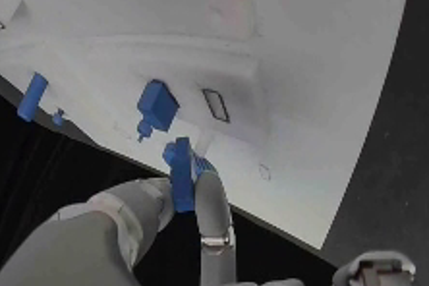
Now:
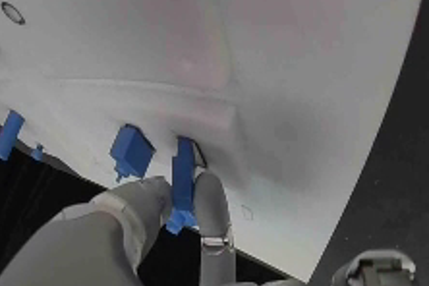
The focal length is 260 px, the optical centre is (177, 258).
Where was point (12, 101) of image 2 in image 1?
[37, 64]
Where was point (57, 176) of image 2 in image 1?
[73, 147]
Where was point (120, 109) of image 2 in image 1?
[149, 64]
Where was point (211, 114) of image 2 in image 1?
[235, 67]
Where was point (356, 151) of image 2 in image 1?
[366, 102]
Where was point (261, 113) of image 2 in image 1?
[280, 65]
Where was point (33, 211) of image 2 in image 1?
[48, 184]
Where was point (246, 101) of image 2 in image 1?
[267, 54]
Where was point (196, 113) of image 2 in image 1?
[221, 65]
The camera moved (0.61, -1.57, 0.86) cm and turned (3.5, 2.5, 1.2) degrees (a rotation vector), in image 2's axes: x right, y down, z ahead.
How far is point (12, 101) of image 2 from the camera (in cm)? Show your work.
Match in image 1: (37, 64)
Lens distortion: too large to triangulate
Depth: about 17.5 cm
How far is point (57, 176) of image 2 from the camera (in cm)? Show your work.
Match in image 1: (73, 147)
Lens distortion: too large to triangulate
Depth: about 76.3 cm
